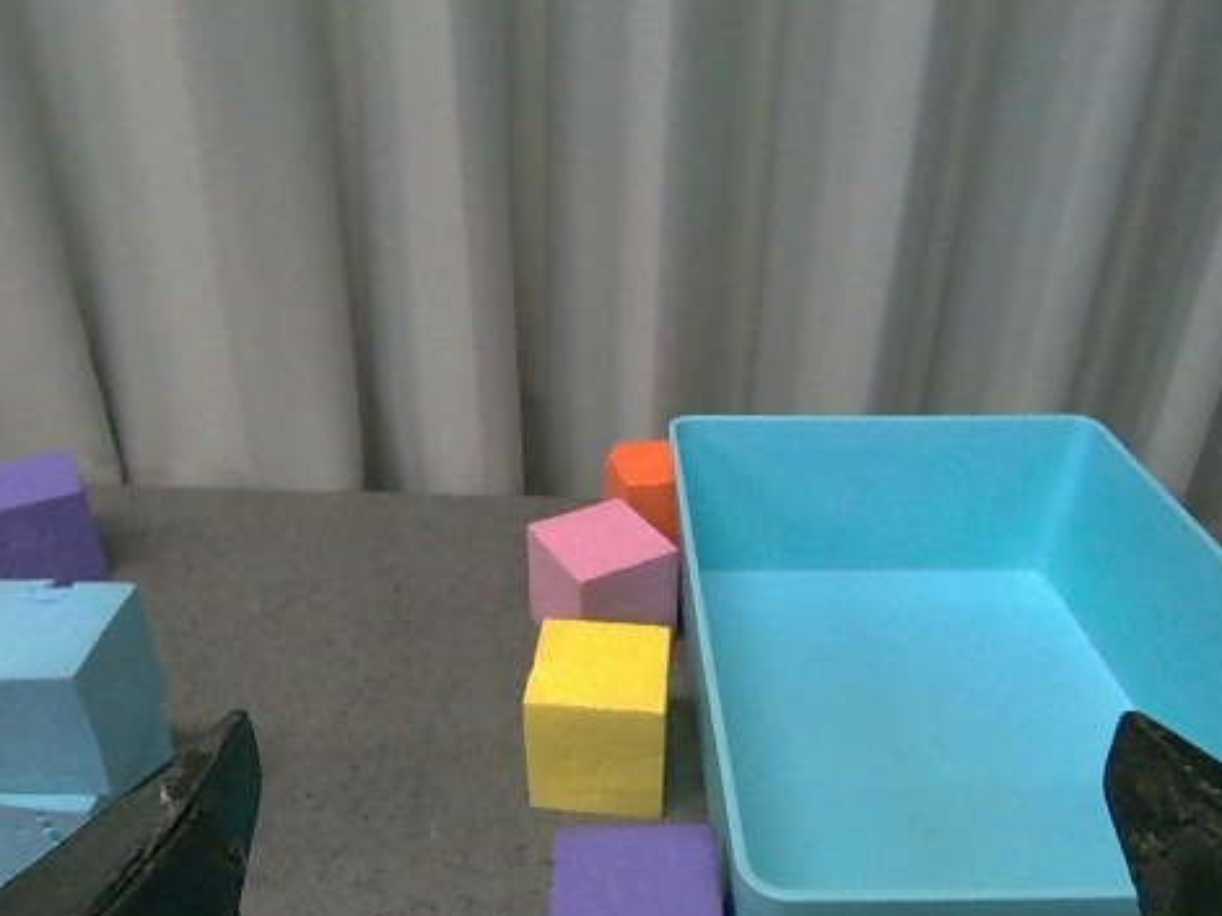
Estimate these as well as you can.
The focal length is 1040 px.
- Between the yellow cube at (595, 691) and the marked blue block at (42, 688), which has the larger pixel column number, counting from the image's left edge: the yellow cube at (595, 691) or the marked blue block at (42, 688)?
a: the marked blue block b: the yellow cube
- b
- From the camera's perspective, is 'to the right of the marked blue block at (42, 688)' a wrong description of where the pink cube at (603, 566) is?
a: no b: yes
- a
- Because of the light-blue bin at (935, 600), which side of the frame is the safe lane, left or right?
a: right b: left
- b
